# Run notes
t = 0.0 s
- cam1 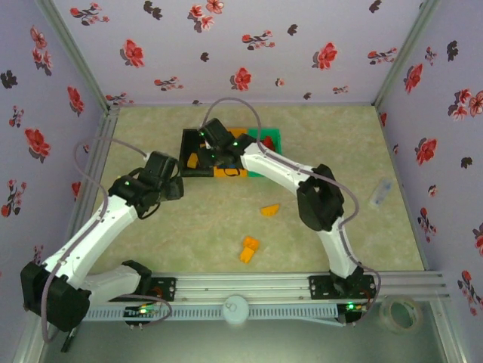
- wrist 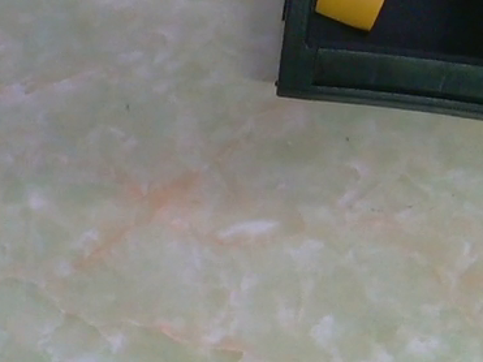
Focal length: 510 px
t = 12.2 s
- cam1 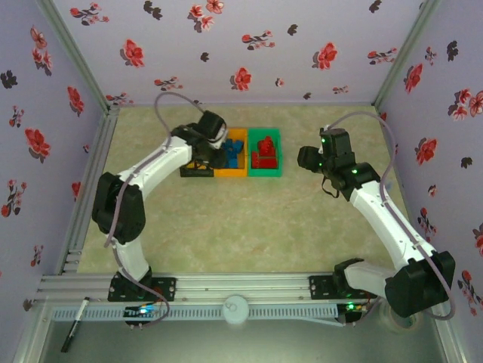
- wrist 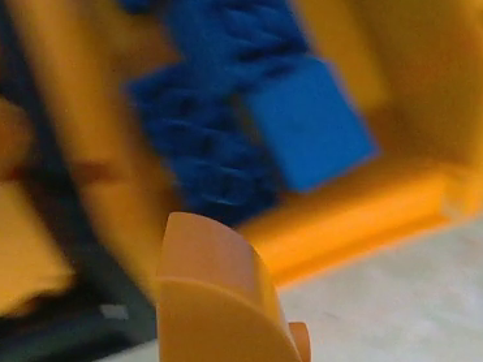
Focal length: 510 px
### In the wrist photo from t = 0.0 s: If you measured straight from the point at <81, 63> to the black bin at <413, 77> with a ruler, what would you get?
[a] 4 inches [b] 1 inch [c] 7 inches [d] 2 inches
[c] 7 inches

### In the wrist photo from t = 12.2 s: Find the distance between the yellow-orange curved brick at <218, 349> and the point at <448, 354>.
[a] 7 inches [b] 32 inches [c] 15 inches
[a] 7 inches

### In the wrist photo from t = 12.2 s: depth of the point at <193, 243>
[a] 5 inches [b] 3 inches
[b] 3 inches

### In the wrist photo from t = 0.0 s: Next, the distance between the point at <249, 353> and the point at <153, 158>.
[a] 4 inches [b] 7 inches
[a] 4 inches

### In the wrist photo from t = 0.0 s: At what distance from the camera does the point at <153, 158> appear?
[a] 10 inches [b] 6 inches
[a] 10 inches

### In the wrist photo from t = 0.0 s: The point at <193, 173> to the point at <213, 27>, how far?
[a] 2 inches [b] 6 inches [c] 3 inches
[c] 3 inches

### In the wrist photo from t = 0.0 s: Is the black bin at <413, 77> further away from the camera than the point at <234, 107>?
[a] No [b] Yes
[a] No

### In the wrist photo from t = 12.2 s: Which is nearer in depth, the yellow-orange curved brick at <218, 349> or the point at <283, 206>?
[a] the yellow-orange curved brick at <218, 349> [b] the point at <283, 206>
[a] the yellow-orange curved brick at <218, 349>

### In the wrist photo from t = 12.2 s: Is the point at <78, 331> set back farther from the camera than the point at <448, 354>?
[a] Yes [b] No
[b] No

